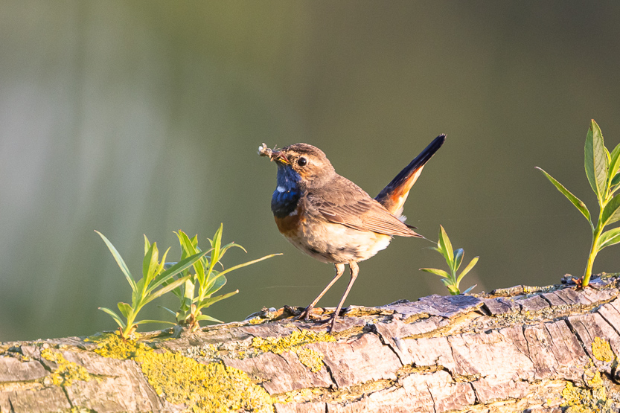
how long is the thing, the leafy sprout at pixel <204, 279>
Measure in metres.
about 0.053 metres
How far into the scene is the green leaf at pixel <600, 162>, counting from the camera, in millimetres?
about 455 millimetres
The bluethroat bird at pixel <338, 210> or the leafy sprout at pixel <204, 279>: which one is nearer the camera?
the leafy sprout
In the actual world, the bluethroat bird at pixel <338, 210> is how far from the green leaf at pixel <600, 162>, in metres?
about 0.183 metres
